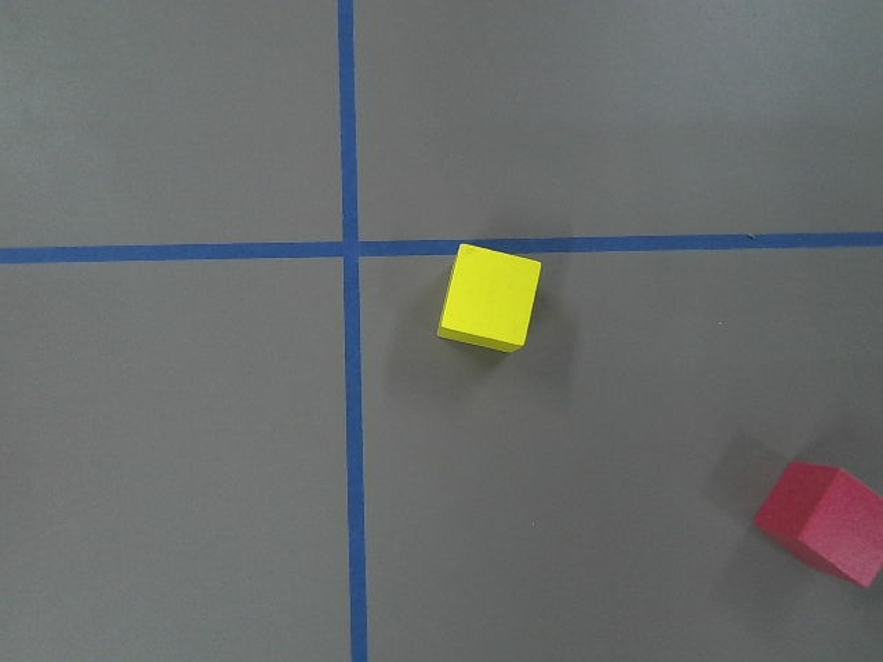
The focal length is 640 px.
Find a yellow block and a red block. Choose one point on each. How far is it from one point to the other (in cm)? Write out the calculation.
Yellow block: pixel (491, 290), depth ≈ 36.7 cm
Red block: pixel (820, 510), depth ≈ 36.6 cm
Difference across the image ≈ 22.7 cm
Depth difference = 36.7 − 36.6 = 0.1 cm
Straight-line distance = √(difference across the image² + depth difference²) = √(22.7² + 0.1²) = 22.7 cm
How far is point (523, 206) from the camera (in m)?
0.42
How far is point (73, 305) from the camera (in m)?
0.40
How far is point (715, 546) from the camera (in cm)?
41.2
